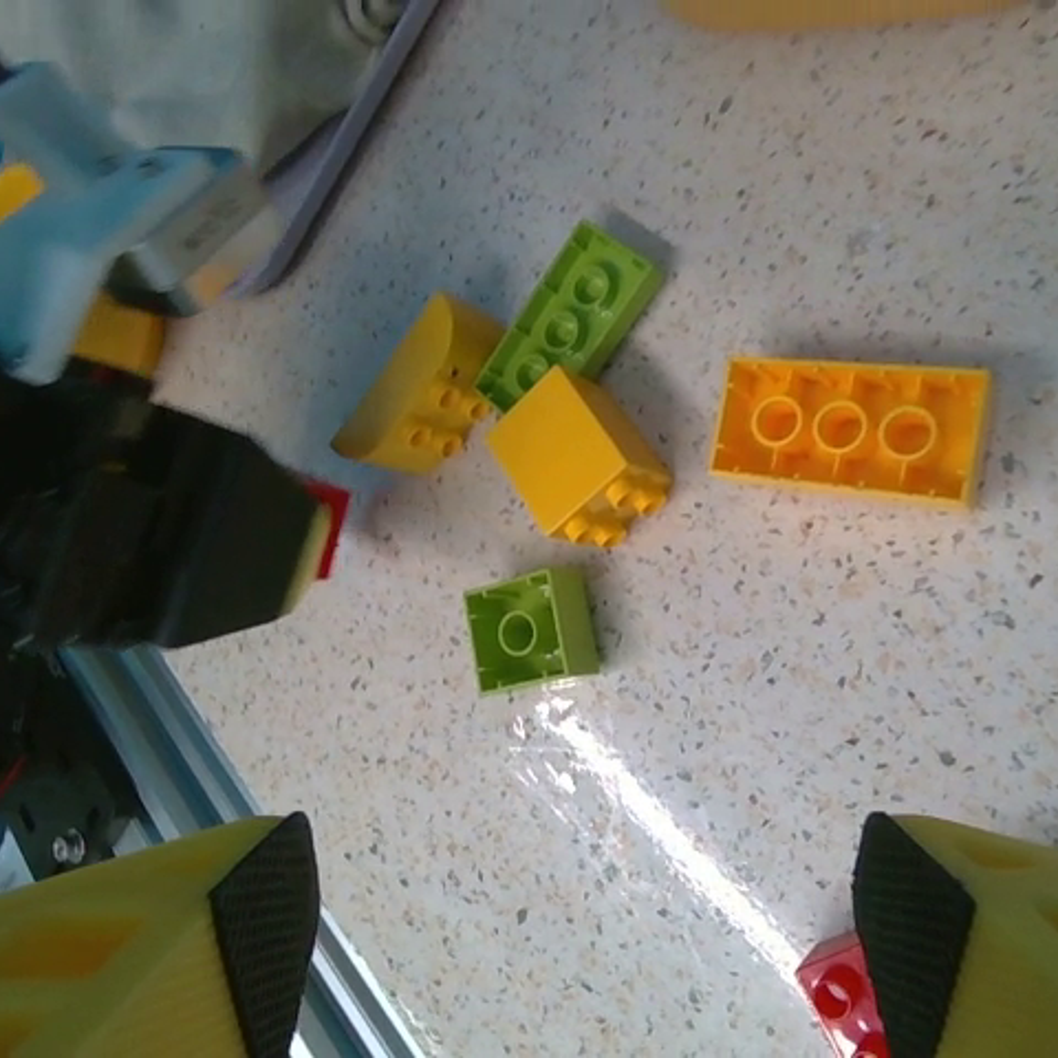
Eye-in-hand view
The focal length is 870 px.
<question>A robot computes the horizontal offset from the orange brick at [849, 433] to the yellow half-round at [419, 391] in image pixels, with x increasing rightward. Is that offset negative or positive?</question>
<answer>Negative</answer>
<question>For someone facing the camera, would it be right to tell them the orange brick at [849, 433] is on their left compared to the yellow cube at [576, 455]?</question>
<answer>Yes</answer>
